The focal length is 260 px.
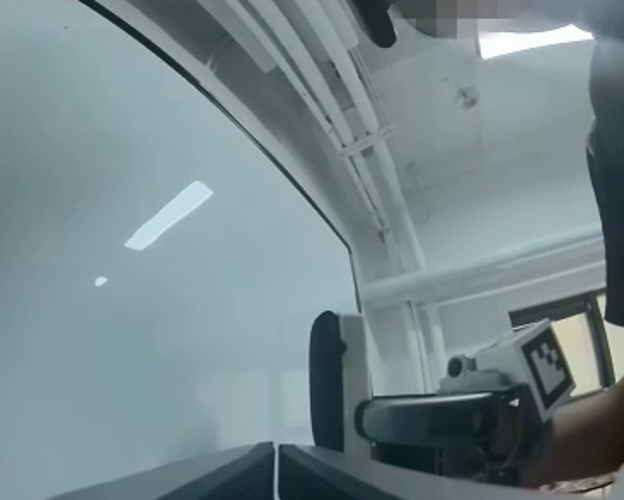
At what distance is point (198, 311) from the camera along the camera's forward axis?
22.0cm

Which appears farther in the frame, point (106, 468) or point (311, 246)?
point (311, 246)

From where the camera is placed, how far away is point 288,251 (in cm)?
44.2

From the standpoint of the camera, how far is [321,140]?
2.615m

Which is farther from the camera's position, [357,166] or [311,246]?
[357,166]

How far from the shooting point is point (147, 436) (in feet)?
0.410

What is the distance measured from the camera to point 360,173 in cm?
191.2

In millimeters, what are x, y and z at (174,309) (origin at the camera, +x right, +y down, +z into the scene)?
(-117, 47, 196)

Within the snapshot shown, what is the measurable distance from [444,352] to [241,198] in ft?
6.653

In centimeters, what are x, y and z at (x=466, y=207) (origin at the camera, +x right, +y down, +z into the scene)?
(142.1, -44.1, 231.6)

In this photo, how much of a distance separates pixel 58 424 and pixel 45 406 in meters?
0.013

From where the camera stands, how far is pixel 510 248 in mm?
1732

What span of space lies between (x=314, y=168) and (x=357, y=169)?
13.64 inches

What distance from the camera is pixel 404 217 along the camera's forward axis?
210.2cm

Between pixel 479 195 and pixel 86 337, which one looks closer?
pixel 86 337

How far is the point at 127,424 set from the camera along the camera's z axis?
11.8cm

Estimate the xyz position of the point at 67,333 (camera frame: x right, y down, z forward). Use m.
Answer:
(-0.152, 0.043, 0.112)

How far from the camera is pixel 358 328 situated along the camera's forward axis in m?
0.171

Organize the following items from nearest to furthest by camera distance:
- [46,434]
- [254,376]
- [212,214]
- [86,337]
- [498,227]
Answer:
[46,434] < [86,337] < [254,376] < [212,214] < [498,227]

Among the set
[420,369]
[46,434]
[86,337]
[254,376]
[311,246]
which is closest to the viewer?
[46,434]

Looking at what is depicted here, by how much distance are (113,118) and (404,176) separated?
2712 millimetres

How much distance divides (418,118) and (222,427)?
2574 millimetres

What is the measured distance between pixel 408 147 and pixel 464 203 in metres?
0.724
